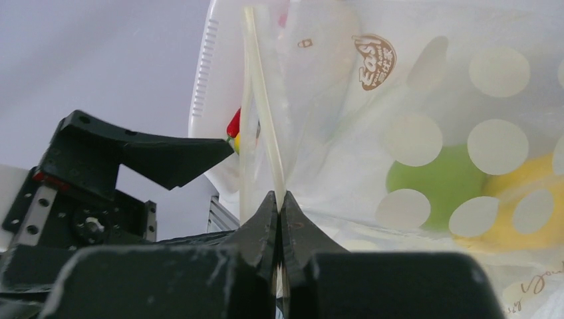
whether the spot at (x=17, y=38) is farther from the viewer than the spot at (x=72, y=171)
=> yes
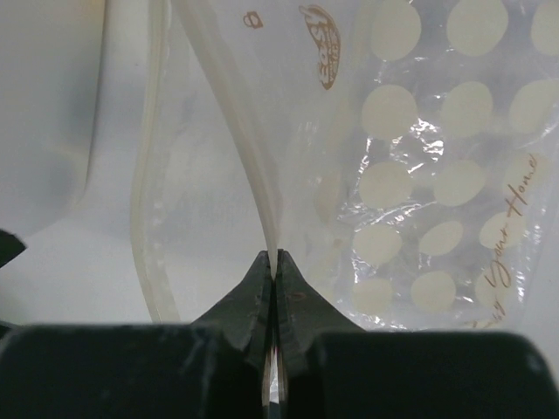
whether the spot at (x=261, y=304) is farther from the viewer than the spot at (x=448, y=291)
=> no
